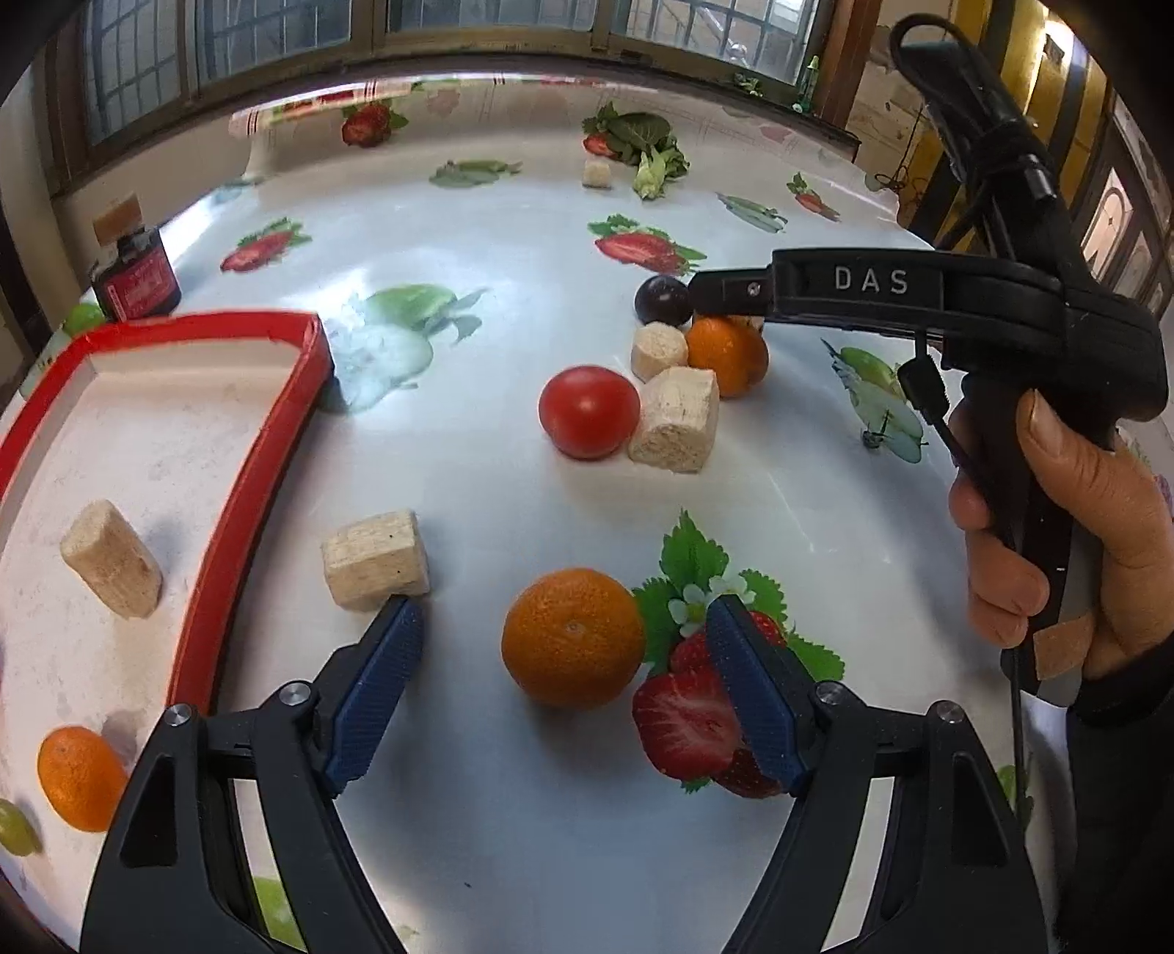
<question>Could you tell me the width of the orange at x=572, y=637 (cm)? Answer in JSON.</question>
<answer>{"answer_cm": 3.3}</answer>
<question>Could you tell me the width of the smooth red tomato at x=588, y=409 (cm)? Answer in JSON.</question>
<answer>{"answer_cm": 3.3}</answer>
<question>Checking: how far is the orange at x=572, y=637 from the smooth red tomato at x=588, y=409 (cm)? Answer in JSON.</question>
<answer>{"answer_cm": 7.4}</answer>
